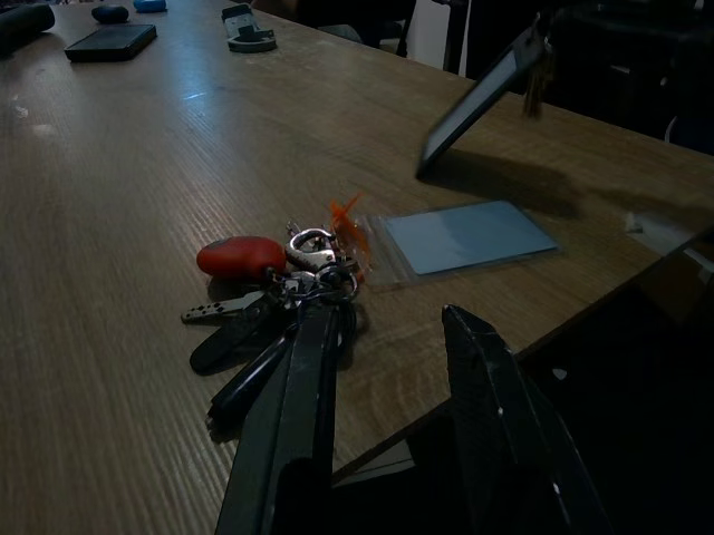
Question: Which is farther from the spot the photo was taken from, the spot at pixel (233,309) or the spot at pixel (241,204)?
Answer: the spot at pixel (241,204)

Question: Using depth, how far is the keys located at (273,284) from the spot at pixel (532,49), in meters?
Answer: about 0.207m

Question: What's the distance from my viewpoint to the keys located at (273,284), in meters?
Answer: about 0.206m

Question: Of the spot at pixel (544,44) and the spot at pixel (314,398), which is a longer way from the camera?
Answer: the spot at pixel (544,44)

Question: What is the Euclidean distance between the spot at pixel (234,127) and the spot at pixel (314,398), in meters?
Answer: about 0.364m

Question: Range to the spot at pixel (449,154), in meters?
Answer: about 0.352m

